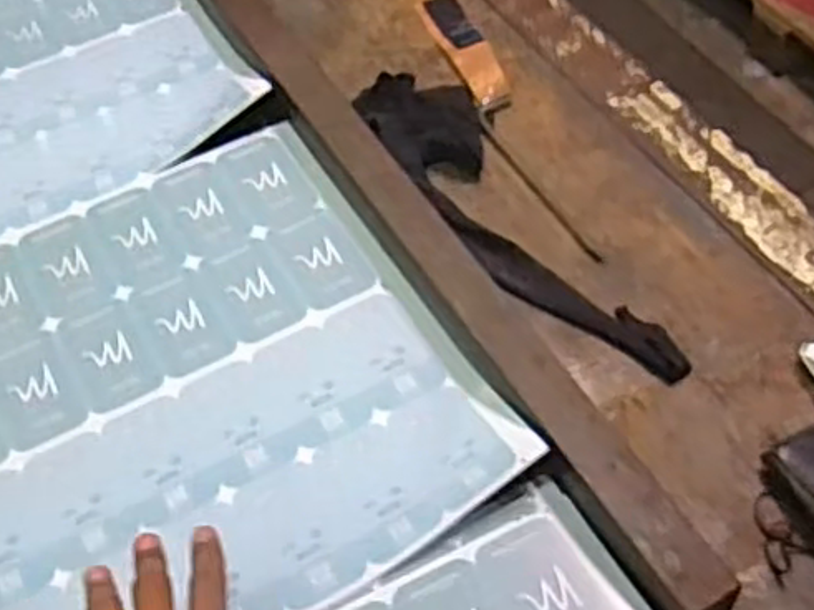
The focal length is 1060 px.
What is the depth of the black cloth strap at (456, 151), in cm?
77.8
